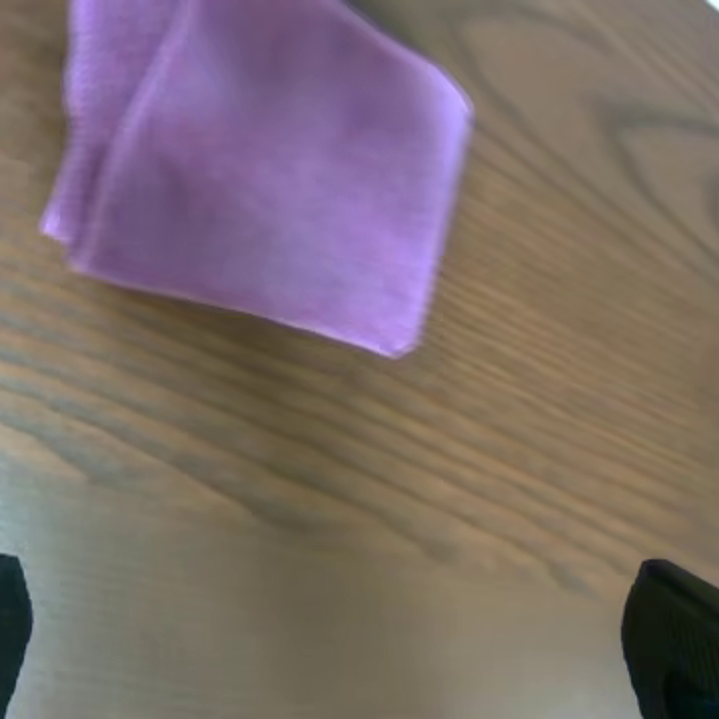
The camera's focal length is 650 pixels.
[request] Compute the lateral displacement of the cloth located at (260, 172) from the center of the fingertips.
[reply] Around 2.1 centimetres to the left.
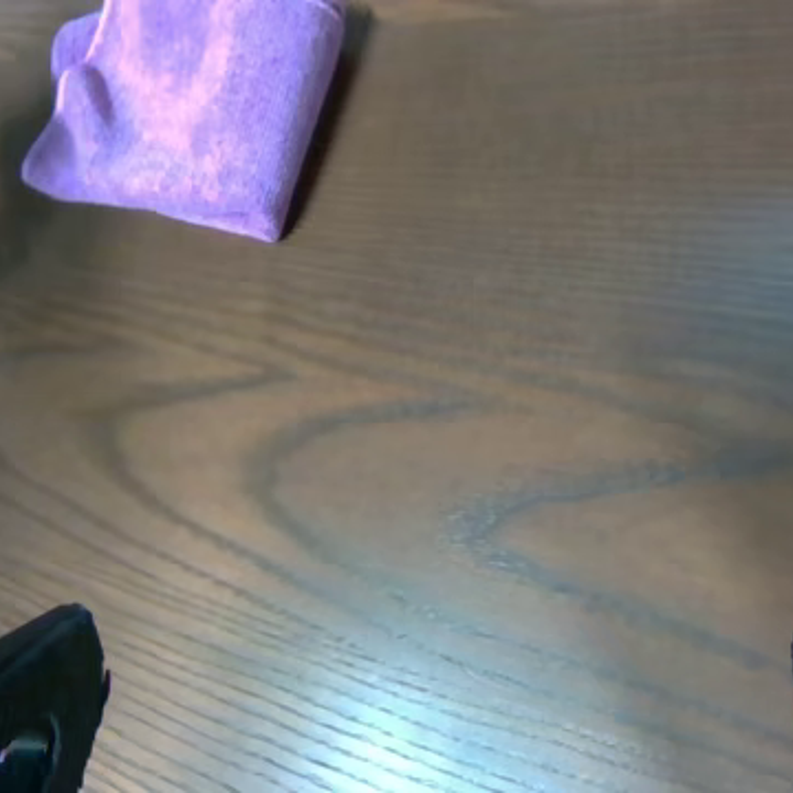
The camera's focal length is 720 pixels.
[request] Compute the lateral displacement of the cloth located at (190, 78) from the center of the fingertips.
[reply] Around 11.3 centimetres to the left.
